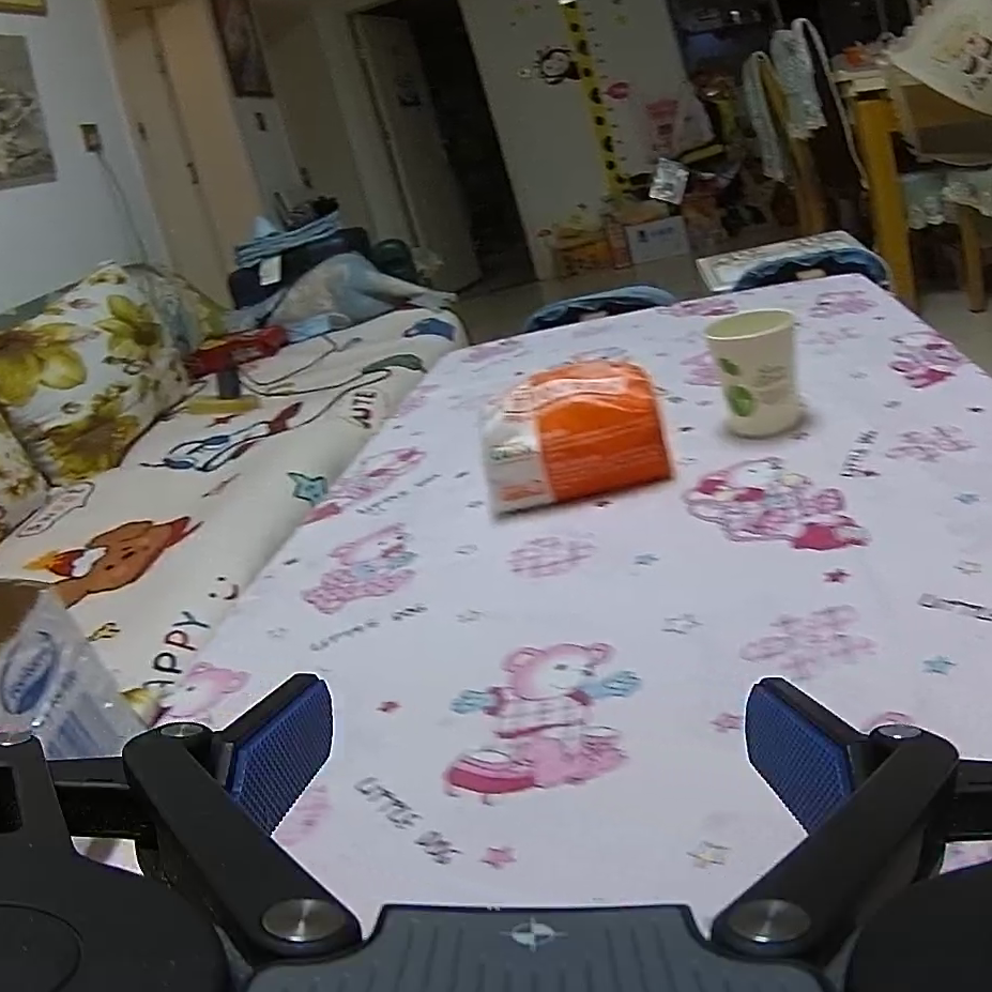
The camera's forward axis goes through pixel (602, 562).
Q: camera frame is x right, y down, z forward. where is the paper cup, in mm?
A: (123, -66, 420)
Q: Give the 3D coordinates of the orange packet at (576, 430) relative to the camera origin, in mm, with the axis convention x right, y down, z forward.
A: (15, -39, 408)
